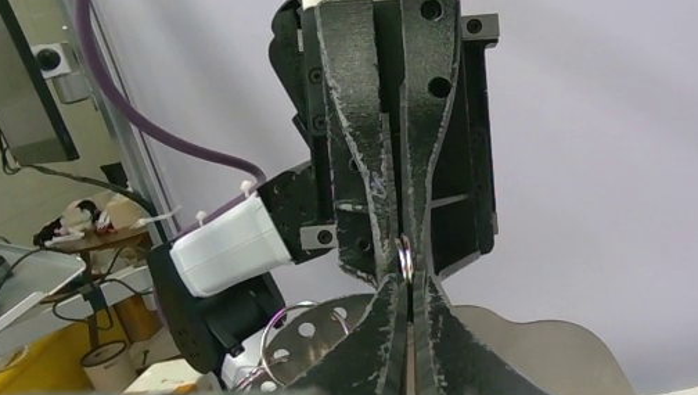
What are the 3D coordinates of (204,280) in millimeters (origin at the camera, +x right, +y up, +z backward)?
(-117, -69, -507)

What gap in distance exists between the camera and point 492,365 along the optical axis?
0.286 feet

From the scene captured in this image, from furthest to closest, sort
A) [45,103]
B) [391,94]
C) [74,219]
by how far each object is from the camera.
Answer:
[74,219], [45,103], [391,94]

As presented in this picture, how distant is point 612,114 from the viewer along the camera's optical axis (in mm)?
668

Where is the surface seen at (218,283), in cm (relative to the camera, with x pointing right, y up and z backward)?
(-10.5, -7.0, -50.1)

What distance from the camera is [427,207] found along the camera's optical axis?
0.18 m

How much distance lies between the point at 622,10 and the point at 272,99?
1.344 feet

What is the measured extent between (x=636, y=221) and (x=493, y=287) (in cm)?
19.7

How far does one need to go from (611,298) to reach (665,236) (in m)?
0.10

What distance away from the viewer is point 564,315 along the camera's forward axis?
0.75 meters

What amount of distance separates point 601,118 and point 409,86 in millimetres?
545

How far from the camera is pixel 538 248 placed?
73.1 centimetres

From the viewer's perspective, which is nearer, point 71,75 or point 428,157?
point 428,157

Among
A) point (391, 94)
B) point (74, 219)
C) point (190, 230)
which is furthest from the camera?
point (74, 219)

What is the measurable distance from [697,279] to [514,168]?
284mm

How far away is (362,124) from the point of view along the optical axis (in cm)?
19.9

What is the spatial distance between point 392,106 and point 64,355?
2954mm

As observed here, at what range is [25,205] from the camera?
3305 millimetres

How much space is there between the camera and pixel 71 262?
56.4 centimetres

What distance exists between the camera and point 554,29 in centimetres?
64.8

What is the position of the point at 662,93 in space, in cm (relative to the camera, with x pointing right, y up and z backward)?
(36.2, 12.1, -65.4)

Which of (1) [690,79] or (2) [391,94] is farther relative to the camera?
(1) [690,79]

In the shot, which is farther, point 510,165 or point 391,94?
point 510,165
